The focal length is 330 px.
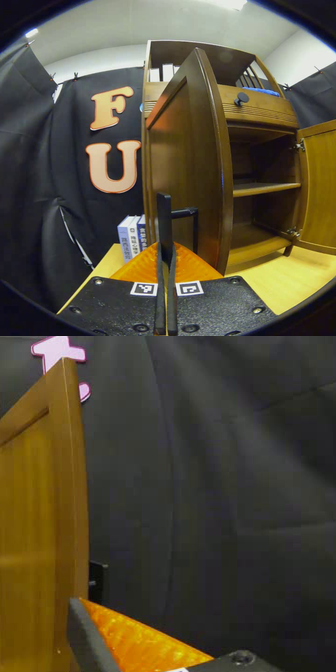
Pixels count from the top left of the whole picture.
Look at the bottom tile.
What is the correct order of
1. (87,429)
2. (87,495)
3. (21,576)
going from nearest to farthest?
(87,495)
(21,576)
(87,429)

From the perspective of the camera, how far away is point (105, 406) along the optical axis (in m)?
1.104

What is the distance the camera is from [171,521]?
3.966 feet

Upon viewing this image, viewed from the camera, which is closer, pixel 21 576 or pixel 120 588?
pixel 21 576

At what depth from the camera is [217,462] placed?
3.617 feet

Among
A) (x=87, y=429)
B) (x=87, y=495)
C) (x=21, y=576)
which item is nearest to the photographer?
(x=87, y=495)

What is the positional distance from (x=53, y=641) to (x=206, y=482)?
3.040 ft

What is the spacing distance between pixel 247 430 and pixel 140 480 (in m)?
0.436

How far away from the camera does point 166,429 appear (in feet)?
4.119

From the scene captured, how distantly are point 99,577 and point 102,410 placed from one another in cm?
94.6

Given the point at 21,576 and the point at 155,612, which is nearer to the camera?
the point at 21,576

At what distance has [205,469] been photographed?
1.136 meters

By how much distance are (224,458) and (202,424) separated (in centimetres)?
17.0

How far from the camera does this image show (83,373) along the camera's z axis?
3.503 feet

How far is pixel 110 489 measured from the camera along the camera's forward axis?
1089mm

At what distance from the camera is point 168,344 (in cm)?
124.1

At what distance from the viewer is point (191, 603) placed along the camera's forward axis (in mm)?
1117

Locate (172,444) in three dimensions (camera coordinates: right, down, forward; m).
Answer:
(0.023, -0.253, 1.244)

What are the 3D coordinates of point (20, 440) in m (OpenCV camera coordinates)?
(-0.166, -0.084, 0.329)

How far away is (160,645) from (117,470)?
1024 millimetres

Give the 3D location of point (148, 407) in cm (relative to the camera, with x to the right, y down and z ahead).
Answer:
(-5.3, -41.5, 121.2)

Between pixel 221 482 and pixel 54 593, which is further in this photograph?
pixel 221 482

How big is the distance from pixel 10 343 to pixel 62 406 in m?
0.973
